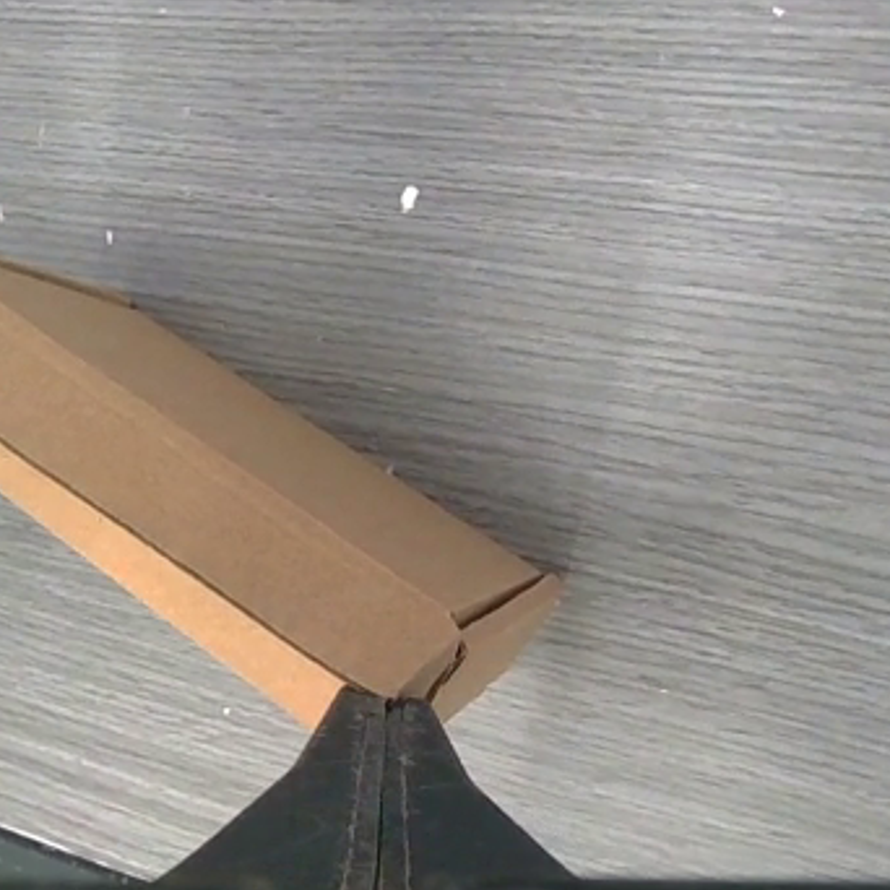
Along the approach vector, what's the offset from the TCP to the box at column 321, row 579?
approx. 0.018 m
